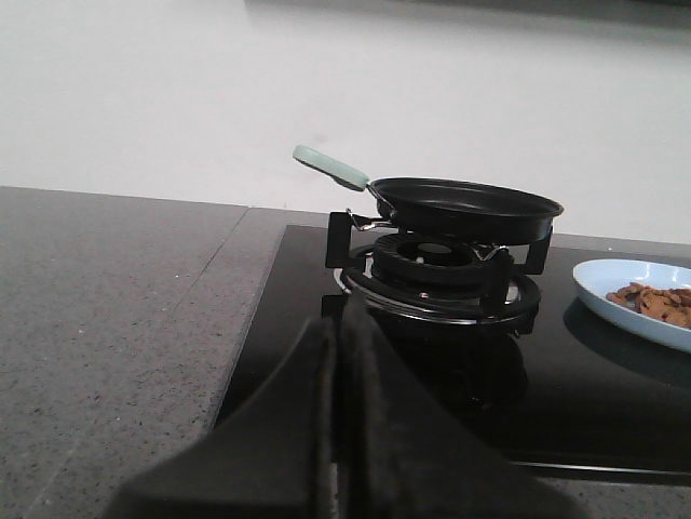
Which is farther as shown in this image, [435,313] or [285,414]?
[435,313]

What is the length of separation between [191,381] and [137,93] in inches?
20.01

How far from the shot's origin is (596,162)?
735mm

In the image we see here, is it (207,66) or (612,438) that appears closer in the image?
(612,438)

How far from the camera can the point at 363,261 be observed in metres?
0.469

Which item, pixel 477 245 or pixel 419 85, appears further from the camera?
pixel 419 85

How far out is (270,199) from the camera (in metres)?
0.743

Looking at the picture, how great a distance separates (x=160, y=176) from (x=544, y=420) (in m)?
0.596

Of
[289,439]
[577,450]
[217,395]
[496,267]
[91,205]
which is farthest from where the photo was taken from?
[91,205]

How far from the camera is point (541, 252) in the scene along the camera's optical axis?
50.4 cm

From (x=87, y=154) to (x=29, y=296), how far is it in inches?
14.53

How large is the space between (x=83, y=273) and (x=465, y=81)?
511 millimetres

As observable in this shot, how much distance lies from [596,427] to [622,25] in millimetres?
582

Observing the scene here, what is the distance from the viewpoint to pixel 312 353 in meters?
0.101

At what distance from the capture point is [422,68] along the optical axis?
2.283 ft

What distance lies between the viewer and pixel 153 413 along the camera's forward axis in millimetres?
277

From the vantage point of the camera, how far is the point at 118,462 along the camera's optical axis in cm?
24.2

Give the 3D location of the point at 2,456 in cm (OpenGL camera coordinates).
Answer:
(-15.4, -9.9, -23.9)

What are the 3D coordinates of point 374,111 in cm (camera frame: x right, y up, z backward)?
(3.7, 16.6, -71.1)

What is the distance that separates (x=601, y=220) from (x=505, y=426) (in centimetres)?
56.1

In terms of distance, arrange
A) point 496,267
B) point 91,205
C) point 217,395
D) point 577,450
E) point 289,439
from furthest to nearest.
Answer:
point 91,205 > point 496,267 > point 217,395 > point 577,450 > point 289,439

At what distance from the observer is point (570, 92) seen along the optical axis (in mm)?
707

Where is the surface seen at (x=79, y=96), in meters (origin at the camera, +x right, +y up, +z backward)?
(-0.349, 0.181, -0.697)
